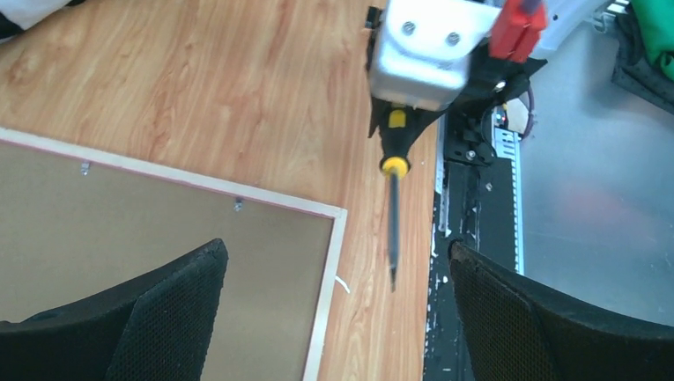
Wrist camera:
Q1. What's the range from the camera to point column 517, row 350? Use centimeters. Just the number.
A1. 8.7

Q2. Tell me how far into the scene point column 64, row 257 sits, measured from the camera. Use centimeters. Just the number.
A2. 39.7

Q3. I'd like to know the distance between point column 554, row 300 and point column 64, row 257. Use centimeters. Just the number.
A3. 46.1

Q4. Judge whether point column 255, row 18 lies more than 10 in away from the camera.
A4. Yes

